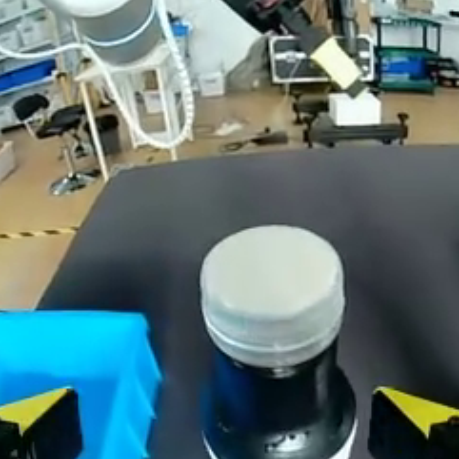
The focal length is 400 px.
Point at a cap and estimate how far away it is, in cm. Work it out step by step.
Pixel: (271, 277)
Edge pixels: (202, 296), (343, 296)
Apparent size = 343 - 202 = 141 px
Physical size: about 3.7 cm
Distance = focal length * physical size / apparent size = 400 * 3.7 / 141 = 10.5 cm
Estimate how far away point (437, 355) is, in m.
0.304
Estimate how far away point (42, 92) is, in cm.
371.8
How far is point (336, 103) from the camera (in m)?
2.353
